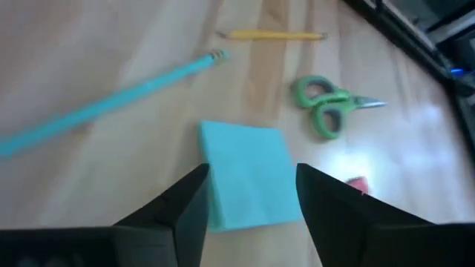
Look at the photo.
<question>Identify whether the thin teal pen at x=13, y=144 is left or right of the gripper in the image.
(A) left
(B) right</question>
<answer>(A) left</answer>
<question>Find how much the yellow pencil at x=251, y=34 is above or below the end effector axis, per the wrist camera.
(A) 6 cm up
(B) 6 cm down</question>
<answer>(A) 6 cm up</answer>
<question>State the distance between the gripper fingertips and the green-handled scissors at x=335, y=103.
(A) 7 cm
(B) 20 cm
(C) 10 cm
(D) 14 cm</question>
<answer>(B) 20 cm</answer>
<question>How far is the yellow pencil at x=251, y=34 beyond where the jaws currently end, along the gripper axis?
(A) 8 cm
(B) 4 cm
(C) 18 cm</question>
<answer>(C) 18 cm</answer>
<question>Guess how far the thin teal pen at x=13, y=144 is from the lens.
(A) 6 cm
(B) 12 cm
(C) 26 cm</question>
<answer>(B) 12 cm</answer>
